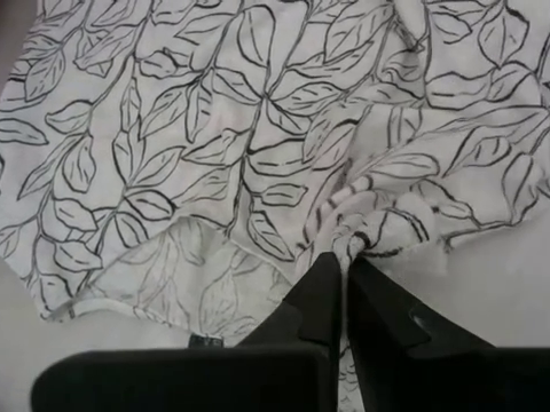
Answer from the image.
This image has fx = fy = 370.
In three-dimensional space, how far apart are the point at (259, 155) and the point at (250, 132)? Use a full sentence.
Answer:
The straight-line distance between the point at (259, 155) and the point at (250, 132) is 17 mm.
Can you measure the point at (32, 167) to the point at (252, 183)? Use a full sentence.
Answer:
A string stretched from the point at (32, 167) to the point at (252, 183) would measure 173 mm.
Measure how far the point at (45, 311) and the point at (221, 82) are from each other. Use a full sentence.
Answer:
The point at (221, 82) lies at a distance from the point at (45, 311) of about 192 mm.
Which is the closer of the two, the point at (221, 82) or the point at (503, 275)? Use a full sentence.
Answer:
Of the point at (221, 82) and the point at (503, 275), the camera is closer to the point at (503, 275).
